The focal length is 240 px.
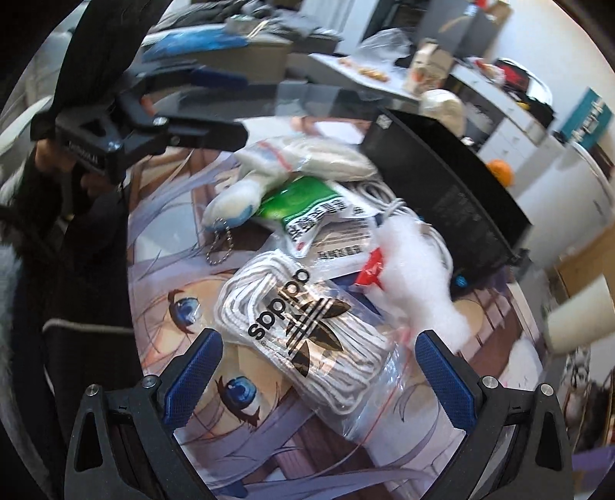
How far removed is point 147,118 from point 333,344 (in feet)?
0.495

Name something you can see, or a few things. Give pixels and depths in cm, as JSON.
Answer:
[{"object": "stuffing", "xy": [415, 277], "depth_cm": 12.9}, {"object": "plush", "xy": [235, 200], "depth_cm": 13.1}]

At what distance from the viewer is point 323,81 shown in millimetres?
942

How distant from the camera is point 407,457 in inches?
4.48

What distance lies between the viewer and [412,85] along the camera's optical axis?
0.873 metres

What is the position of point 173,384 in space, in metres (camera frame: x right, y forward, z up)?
(-0.049, 0.062, -0.040)

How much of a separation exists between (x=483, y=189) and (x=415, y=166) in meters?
0.118

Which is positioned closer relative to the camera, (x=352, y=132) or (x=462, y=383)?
(x=462, y=383)

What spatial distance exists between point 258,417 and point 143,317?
0.092 meters

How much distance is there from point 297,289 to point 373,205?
0.109 metres

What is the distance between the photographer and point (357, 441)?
0.377ft

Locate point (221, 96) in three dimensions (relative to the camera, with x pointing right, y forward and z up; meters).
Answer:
(-0.147, 0.263, 0.255)

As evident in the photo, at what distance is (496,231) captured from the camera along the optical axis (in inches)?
5.23

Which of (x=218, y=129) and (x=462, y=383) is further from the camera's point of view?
(x=218, y=129)

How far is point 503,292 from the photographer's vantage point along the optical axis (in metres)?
0.219

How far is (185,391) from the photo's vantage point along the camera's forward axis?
0.066 m

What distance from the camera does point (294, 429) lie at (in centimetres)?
11.1

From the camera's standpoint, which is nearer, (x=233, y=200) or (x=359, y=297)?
(x=233, y=200)
